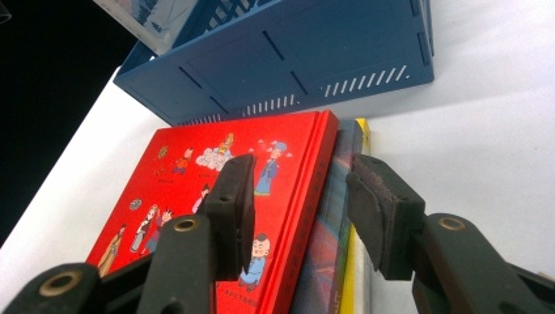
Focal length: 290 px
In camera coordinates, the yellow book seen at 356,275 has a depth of 5.2 inches.
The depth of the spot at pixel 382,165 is 3.5 inches.
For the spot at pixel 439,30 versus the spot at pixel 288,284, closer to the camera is the spot at pixel 288,284.
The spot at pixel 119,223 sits 8.3 inches from the camera.
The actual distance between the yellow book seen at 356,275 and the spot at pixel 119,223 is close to 6.8 inches.
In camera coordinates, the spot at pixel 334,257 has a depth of 5.0 inches.
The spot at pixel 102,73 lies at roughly 52.2 inches from the camera.
